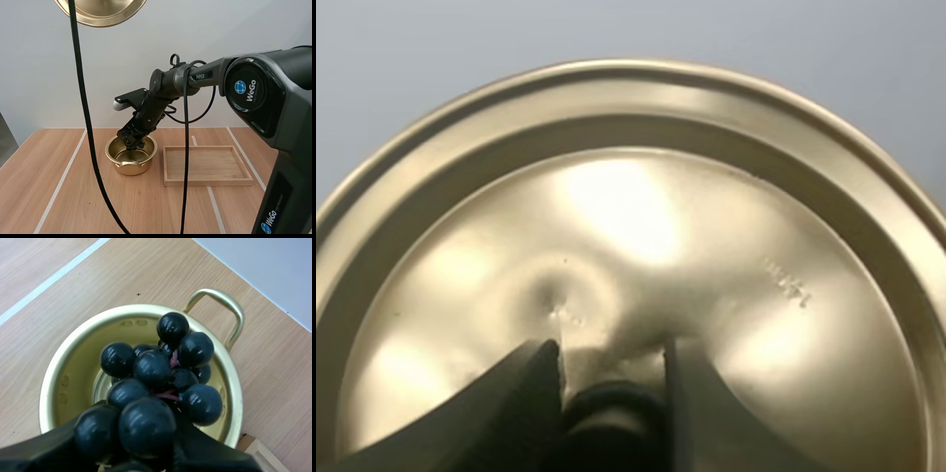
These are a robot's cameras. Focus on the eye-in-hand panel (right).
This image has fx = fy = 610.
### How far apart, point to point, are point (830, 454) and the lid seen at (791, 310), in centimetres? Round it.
3 cm

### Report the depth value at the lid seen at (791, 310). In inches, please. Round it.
6 in

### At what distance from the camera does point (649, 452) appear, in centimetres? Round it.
11 cm

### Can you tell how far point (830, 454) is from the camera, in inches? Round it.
5 in

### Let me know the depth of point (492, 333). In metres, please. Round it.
0.15 m

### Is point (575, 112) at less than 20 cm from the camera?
yes

